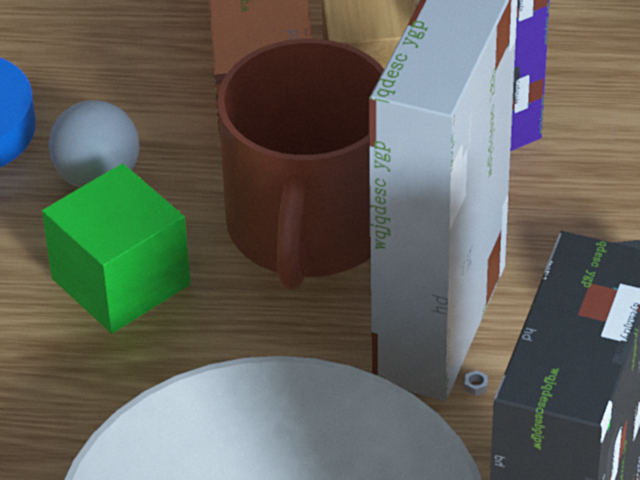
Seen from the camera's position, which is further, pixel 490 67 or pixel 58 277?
pixel 58 277

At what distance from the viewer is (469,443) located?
1.10m

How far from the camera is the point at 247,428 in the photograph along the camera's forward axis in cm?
107.9

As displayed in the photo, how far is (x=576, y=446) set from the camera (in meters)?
0.88

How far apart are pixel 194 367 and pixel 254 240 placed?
0.230 feet

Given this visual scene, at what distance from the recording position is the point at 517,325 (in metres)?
1.15

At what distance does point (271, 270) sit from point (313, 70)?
0.10m

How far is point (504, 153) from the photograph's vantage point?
3.646 feet

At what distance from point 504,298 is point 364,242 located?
0.07m

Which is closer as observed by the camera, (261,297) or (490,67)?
(490,67)

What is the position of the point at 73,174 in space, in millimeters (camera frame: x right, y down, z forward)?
(-116, -31, 1193)

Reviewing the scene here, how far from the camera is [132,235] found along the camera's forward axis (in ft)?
3.71

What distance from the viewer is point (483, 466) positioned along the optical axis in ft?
3.59

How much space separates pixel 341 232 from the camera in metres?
1.16

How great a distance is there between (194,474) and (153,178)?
0.649ft

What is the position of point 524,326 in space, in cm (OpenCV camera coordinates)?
(7.2, 3.1, 90.0)
